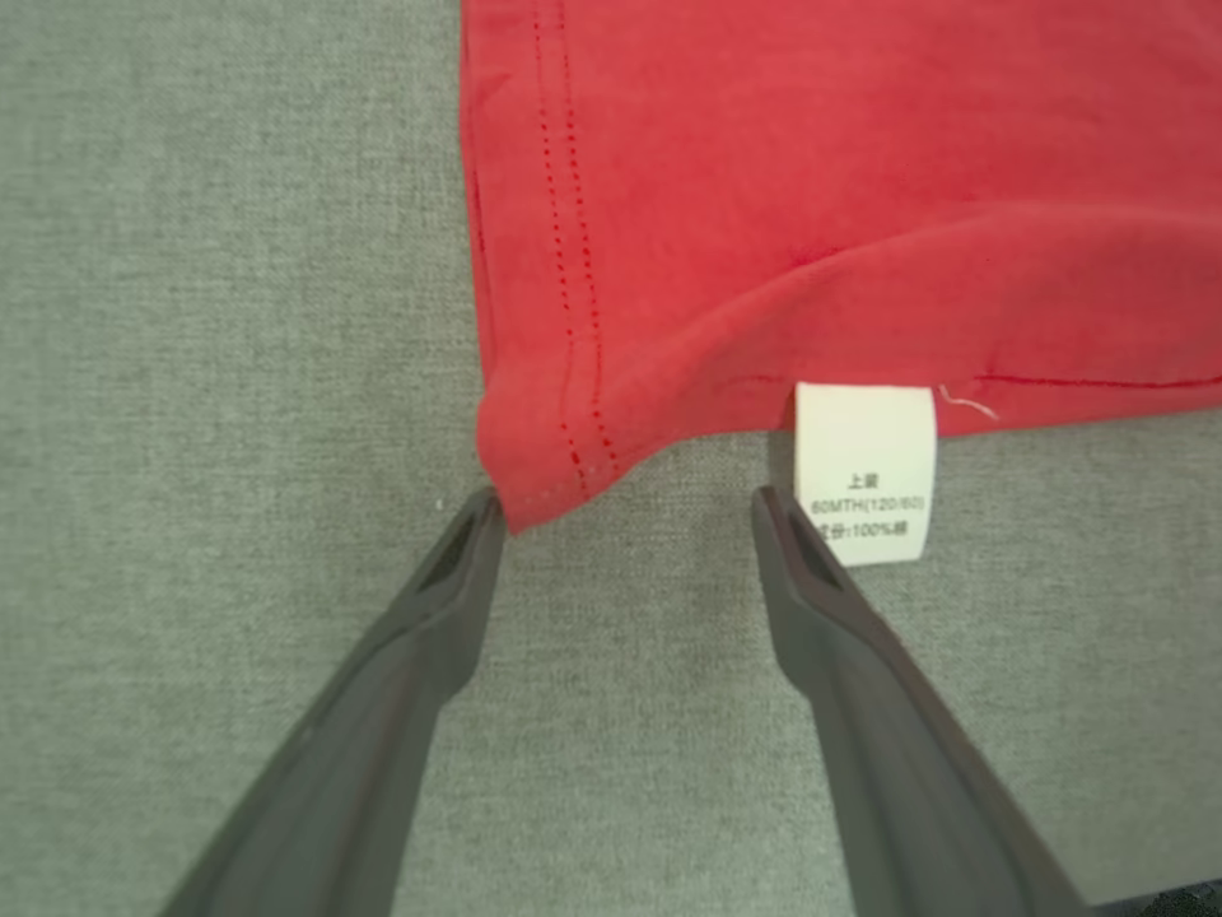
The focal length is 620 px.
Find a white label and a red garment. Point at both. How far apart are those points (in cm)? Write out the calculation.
White label: pixel (864, 424), depth: about 10.3 cm
Red garment: pixel (792, 246), depth: about 11.2 cm
Offset across the image: about 3.4 cm
Depth offset = 11.2 - 10.3 = 0.9 cm
Distance = sqrt(offset across the image^2 + depth offset^2) = sqrt(3.4^2 + 0.9^2) = 3.5 cm
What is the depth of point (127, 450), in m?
0.102
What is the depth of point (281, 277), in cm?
10.6
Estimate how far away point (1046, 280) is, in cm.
10.4
